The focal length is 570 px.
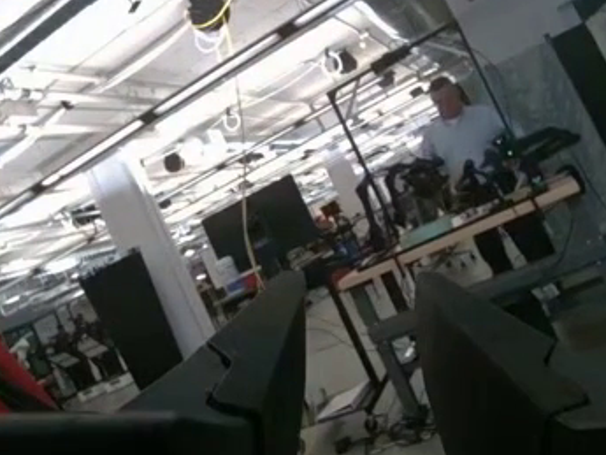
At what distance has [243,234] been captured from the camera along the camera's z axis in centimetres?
332.2

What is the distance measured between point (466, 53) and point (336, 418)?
9.685 feet

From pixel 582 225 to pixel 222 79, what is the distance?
259.4 centimetres

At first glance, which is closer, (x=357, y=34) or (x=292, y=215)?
(x=292, y=215)

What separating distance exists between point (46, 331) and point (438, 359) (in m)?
5.05

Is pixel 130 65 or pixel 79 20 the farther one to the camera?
pixel 130 65

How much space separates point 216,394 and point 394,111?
4.65m

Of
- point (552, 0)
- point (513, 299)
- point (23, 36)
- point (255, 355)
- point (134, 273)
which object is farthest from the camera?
point (552, 0)

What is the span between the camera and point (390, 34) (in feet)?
14.91

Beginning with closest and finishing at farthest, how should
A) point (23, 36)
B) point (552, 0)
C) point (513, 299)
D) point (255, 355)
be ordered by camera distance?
point (255, 355), point (513, 299), point (23, 36), point (552, 0)

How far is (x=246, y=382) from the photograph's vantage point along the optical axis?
6.6 cm

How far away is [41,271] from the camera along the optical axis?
4674 millimetres

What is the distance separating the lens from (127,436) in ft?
0.12

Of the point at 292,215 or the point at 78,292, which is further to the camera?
the point at 78,292

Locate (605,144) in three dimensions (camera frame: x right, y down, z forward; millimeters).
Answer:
(2456, -673, 4579)

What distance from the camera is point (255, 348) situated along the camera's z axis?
74mm

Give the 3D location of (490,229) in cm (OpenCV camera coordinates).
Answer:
(95.2, 0.7, 289.4)

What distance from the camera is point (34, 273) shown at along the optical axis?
4.67m

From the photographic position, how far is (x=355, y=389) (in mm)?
3527

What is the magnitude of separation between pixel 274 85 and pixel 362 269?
2.44 m

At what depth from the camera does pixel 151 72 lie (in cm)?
422.4

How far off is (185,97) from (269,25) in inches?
32.17

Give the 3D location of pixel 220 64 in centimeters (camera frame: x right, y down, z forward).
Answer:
(-59.0, -116.7, 401.7)
